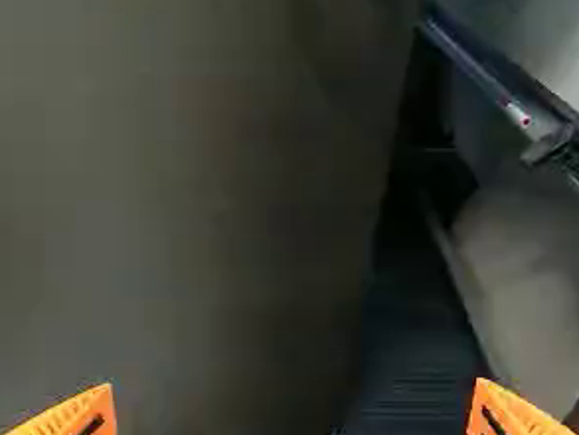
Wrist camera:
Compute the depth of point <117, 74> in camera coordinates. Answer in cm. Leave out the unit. 50
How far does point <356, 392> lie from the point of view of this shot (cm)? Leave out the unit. 124
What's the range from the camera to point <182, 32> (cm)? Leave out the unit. 52
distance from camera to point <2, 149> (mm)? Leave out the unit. 468
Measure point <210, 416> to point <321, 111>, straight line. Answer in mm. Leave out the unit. 569
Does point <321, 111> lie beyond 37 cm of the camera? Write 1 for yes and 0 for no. 1
